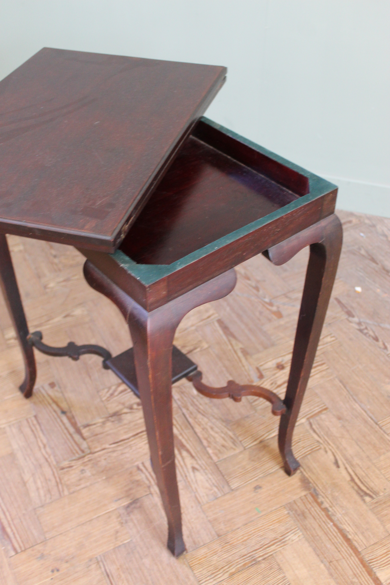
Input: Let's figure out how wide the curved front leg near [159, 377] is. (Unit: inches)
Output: ~2.5 in.
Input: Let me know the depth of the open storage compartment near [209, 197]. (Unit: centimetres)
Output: ~173.9 cm.
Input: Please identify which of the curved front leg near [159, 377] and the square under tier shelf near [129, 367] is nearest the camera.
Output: The curved front leg.
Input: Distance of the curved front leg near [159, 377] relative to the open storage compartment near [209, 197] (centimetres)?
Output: ~43.0 cm.
